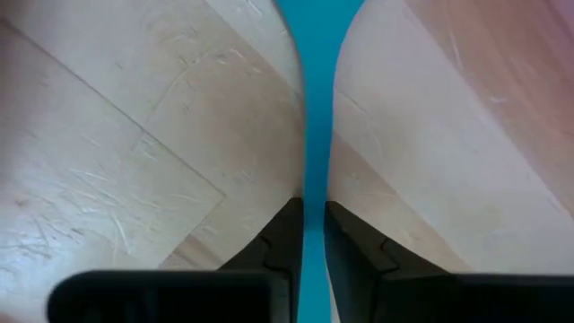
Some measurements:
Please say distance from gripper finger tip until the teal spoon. 6.6 cm
